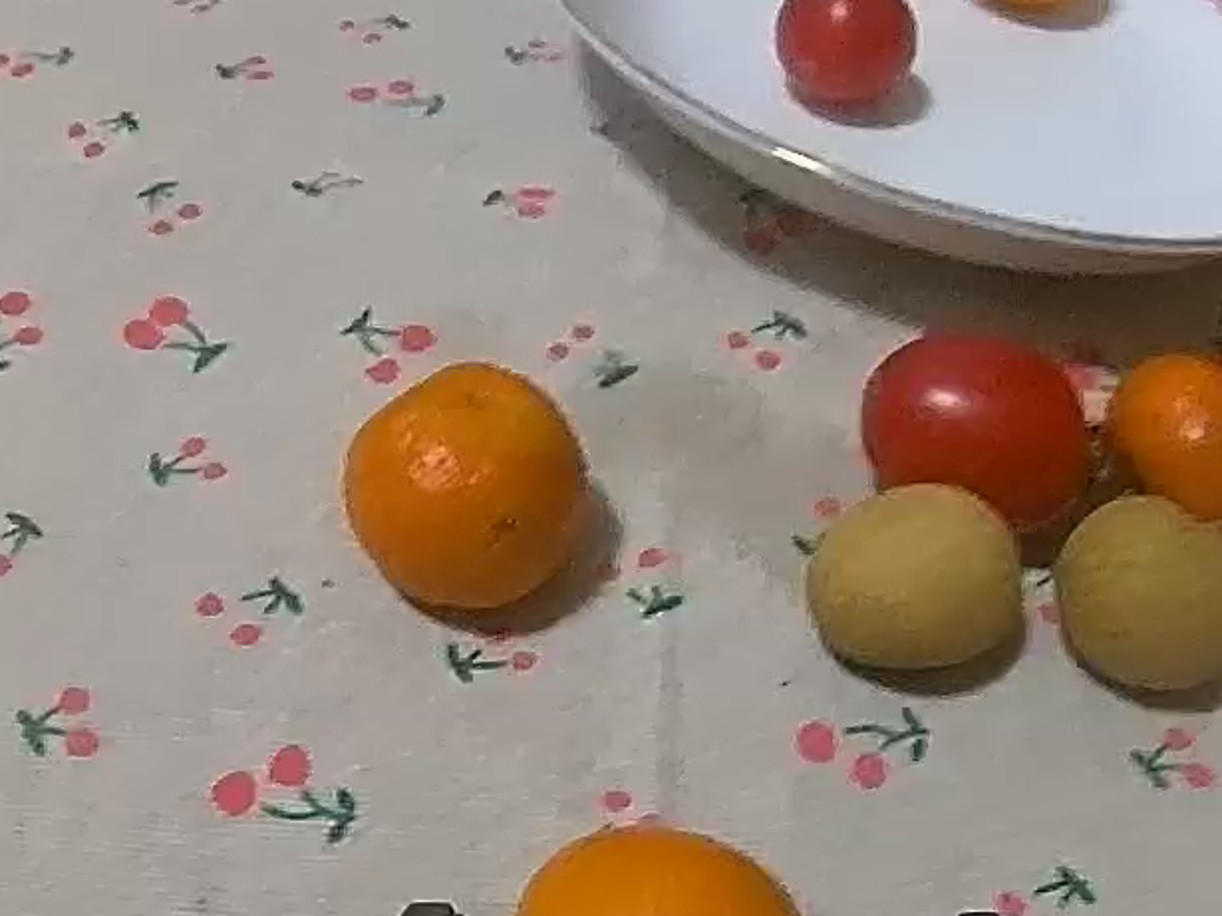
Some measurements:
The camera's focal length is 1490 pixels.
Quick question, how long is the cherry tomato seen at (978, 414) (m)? About 0.036 meters
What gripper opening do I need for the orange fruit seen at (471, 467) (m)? About 0.033 meters
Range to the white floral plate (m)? About 0.314 meters
